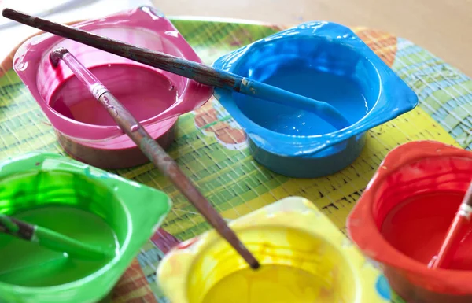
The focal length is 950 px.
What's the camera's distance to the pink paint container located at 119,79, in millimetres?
457 mm
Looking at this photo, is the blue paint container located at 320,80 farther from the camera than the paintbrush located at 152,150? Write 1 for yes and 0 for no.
1
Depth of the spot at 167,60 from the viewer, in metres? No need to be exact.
0.41 m
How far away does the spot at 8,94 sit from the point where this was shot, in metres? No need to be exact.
0.46 m
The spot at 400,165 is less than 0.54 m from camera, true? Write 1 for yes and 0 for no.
1
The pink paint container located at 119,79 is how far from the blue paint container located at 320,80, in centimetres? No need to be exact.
10 cm
